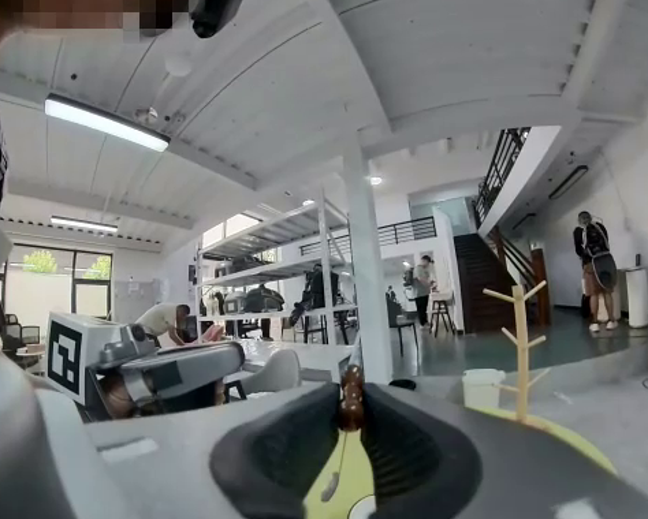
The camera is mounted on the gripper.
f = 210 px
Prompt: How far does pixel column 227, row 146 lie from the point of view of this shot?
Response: 237.6 cm

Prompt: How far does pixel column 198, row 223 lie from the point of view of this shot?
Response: 401.7 cm

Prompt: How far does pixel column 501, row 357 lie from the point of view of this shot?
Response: 168.1 cm

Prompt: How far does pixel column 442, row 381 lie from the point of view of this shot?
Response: 154.9 cm

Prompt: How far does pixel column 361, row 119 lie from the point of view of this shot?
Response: 211.1 cm

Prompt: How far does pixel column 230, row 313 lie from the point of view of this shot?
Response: 230.1 cm

